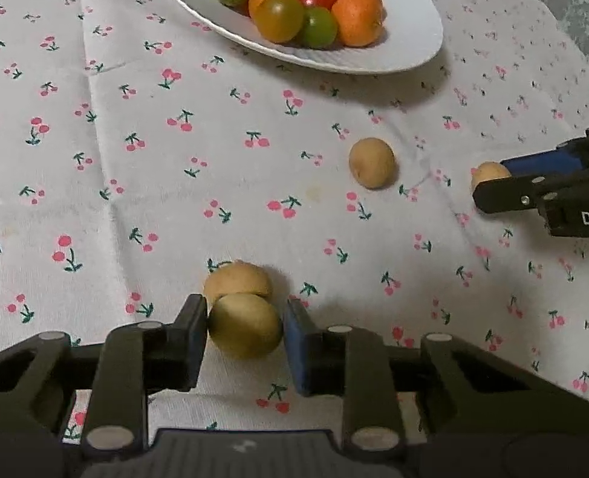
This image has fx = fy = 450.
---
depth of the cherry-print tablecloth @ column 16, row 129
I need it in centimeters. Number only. 20.5
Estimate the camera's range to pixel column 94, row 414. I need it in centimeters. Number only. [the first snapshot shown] 6.6
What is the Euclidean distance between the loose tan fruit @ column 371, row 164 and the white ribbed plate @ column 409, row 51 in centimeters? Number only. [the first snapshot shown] 10.0
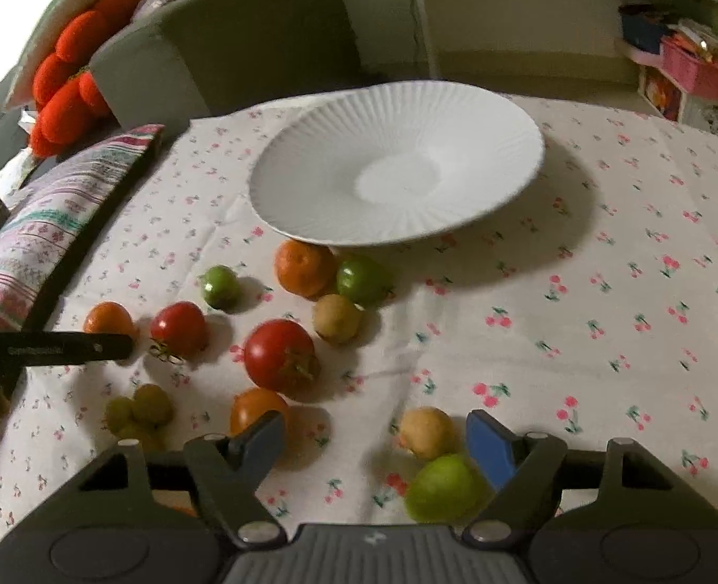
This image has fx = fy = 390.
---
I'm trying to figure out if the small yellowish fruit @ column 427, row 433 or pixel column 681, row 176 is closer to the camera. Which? small yellowish fruit @ column 427, row 433
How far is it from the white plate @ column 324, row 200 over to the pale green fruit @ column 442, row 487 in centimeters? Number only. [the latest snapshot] 20.9
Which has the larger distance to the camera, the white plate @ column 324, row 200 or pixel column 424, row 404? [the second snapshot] white plate @ column 324, row 200
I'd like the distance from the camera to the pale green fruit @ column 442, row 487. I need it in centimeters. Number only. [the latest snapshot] 14.1
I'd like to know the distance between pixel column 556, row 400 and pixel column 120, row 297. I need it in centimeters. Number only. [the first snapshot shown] 16.8
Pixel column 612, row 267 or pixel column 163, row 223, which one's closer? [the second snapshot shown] pixel column 612, row 267
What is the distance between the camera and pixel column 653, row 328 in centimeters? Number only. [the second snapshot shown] 17.2
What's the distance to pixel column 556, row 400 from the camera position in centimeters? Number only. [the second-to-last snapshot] 6.9
